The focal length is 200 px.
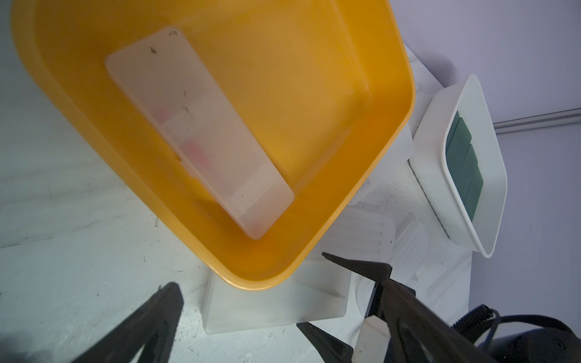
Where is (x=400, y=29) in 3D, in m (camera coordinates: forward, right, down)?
(0.422, 0.238, -0.291)

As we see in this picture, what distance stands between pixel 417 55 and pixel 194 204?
1.845 ft

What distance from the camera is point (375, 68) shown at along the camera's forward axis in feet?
1.06

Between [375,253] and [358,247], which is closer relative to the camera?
[358,247]

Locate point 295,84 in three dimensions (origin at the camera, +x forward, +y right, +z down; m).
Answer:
(0.278, 0.013, -0.120)

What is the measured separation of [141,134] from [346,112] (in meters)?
0.28

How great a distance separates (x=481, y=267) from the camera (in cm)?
63.8

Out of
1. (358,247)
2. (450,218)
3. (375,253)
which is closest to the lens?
(358,247)

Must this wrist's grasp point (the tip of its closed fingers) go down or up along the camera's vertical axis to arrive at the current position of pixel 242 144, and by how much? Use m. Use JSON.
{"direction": "up", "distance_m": 0.085}

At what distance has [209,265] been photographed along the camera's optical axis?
0.15 metres

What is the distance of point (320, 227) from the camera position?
0.20 metres

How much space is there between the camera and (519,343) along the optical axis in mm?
163

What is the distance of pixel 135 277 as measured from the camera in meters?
0.18

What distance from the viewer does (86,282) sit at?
0.552 ft

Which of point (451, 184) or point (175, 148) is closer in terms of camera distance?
point (175, 148)

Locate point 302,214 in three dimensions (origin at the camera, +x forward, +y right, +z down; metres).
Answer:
(0.231, 0.019, 0.038)

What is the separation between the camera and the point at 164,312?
81 millimetres

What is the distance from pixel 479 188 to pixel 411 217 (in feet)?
0.97

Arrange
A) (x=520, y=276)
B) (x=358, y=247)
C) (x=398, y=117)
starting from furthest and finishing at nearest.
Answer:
(x=520, y=276) > (x=358, y=247) > (x=398, y=117)

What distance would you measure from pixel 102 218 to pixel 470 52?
2.249 ft

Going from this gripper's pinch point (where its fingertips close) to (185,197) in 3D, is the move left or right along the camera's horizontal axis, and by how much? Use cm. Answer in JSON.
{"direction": "left", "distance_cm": 9.6}

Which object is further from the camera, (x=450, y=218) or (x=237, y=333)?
(x=450, y=218)

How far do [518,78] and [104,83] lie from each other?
78.8 cm

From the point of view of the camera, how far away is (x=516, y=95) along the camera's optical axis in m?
0.54

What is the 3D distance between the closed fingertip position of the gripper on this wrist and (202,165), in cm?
14.6

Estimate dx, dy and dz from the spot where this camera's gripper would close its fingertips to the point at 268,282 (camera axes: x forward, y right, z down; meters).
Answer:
(0.078, -0.015, 0.032)

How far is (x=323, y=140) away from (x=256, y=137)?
10.8cm
